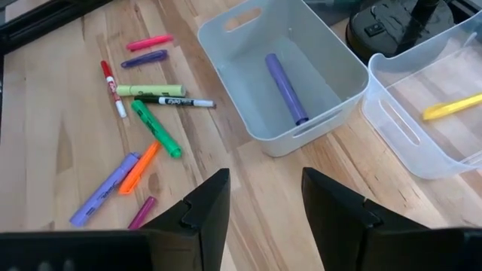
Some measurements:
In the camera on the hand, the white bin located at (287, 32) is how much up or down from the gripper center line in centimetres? Up by 7 cm.
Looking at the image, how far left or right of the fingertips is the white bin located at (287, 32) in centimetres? Right by 5 cm.
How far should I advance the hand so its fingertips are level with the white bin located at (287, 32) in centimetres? 31 cm.
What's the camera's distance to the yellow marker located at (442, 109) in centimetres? 28 cm.
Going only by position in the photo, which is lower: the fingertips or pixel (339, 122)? The fingertips.
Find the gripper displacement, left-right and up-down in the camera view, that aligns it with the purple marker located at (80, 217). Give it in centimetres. Left by 23 cm, down by 16 cm.
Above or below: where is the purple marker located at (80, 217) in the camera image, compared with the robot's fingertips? Below.
